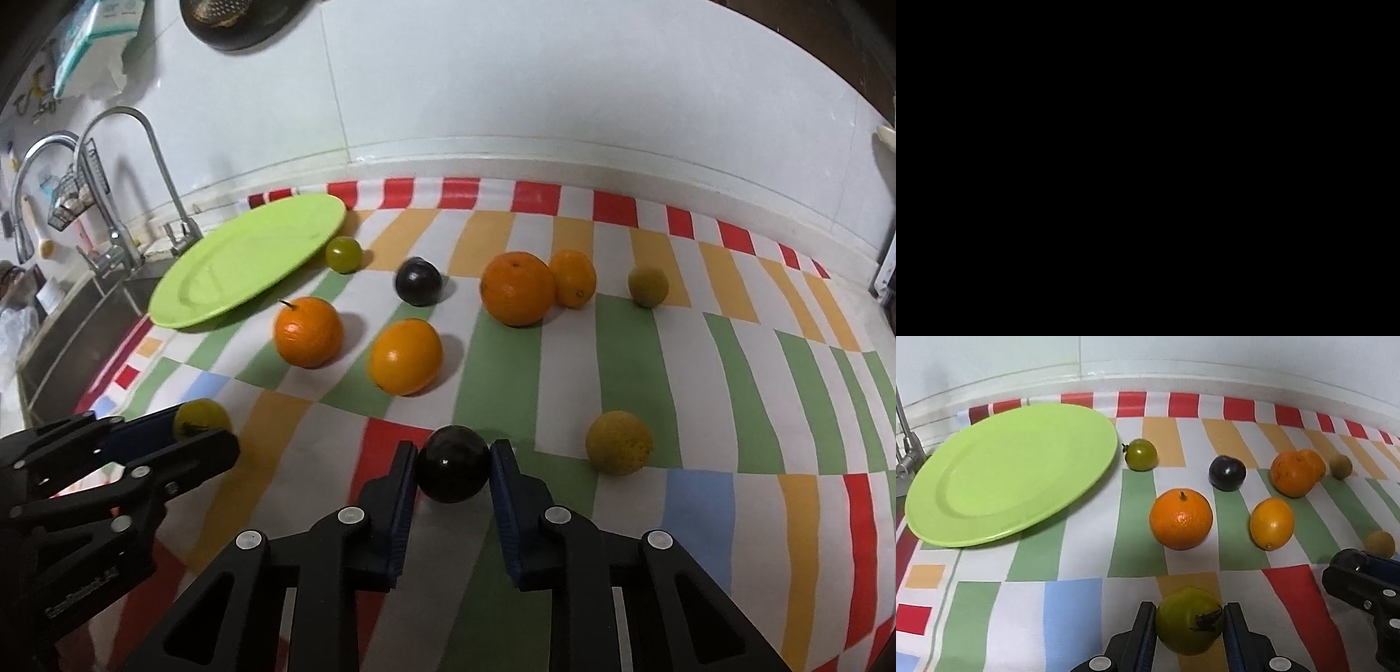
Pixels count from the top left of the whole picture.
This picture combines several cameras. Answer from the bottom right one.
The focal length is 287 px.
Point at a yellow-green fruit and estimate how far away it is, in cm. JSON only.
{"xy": [1190, 626], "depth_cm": 10.8}
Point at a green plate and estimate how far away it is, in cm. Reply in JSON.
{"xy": [1005, 482], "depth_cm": 21.3}
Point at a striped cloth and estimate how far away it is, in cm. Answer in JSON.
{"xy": [1015, 608], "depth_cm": 14.5}
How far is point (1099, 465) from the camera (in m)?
0.215
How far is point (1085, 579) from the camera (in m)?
0.166
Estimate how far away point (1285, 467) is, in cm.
22.8
